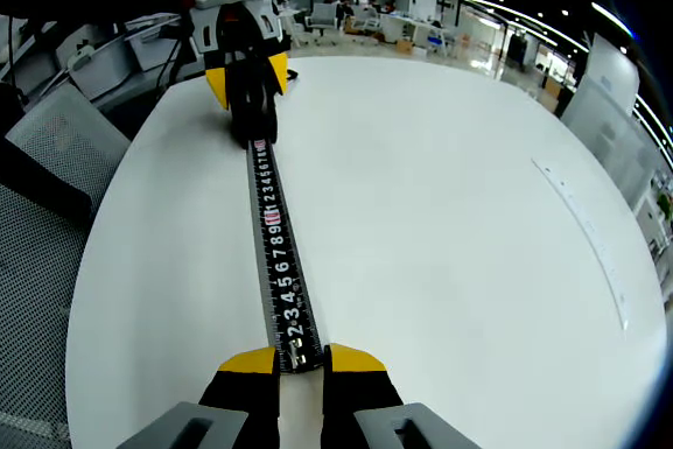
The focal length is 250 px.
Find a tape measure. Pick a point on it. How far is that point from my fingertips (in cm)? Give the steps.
Where the fingertips would meet: at (311, 337), depth: about 12.5 cm
Tape measure: at (288, 309), depth: about 13.0 cm
Forward = object depth - fingertip depth = 13.0 - 12.5 = 0.5 cm
Right of the fingertips: about -1.2 cm
Down from the fingertips: about -1.5 cm
Straight-line distance = sqrt(forward^2 + right^2 + down^2) = sqrt(0.5^2 + (-1.2)^2 + (-1.5)^2) = 2.0 cm
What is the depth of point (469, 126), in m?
0.267
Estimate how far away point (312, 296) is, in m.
0.144
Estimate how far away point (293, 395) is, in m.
0.109
